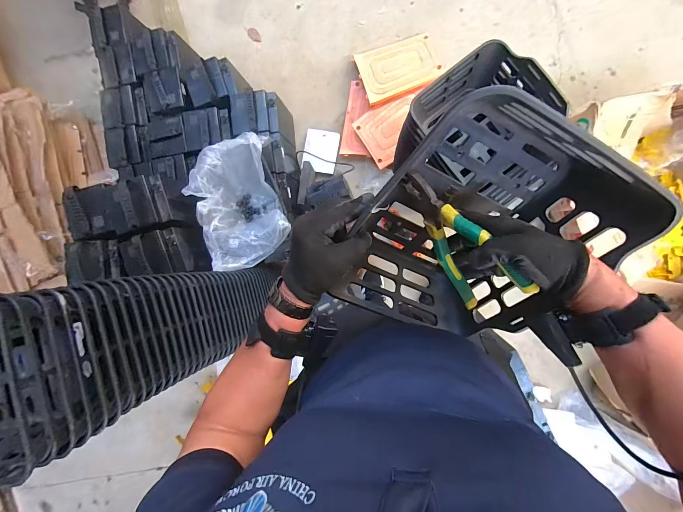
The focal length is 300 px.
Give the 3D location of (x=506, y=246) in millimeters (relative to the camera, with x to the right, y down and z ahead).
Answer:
(168, -10, 301)

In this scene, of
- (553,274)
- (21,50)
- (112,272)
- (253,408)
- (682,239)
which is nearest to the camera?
(553,274)

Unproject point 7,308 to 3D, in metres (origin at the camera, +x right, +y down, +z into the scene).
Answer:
(-0.463, 0.072, 0.410)

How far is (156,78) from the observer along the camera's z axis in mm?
1028

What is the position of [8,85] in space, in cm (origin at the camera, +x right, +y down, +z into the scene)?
(-115.8, -59.3, 102.6)

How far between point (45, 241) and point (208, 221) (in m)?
0.57

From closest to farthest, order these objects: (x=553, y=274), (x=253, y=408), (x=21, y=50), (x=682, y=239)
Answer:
(x=553, y=274), (x=253, y=408), (x=21, y=50), (x=682, y=239)

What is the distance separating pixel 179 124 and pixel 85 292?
2.665 feet

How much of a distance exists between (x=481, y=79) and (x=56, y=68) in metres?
1.48

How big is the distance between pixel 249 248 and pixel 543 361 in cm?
132.8

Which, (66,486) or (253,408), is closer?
(253,408)

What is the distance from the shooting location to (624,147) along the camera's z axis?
3.437ft

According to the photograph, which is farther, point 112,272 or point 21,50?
point 21,50

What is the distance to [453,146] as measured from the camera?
0.35 meters

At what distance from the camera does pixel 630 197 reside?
11.47 inches

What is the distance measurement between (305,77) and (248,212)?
2.045ft

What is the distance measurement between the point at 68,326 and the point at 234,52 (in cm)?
121.0

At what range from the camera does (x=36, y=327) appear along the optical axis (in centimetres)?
43.9

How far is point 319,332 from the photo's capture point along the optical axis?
1.285ft

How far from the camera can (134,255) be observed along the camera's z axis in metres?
0.89

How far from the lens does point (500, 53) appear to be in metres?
0.63

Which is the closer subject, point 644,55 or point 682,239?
point 644,55

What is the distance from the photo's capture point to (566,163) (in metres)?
0.34
